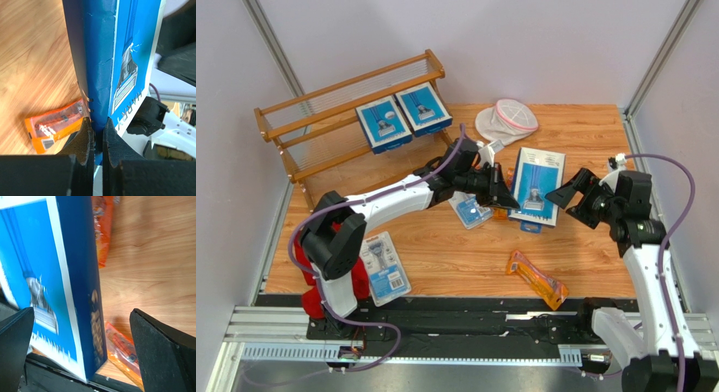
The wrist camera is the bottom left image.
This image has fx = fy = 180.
Tell me which way, left or right, the TCP should go for the box at pixel (42, 272).

Left.

Tell me the distance from the viewpoint to the box at pixel (42, 272). A rough figure will do.

6 inches.

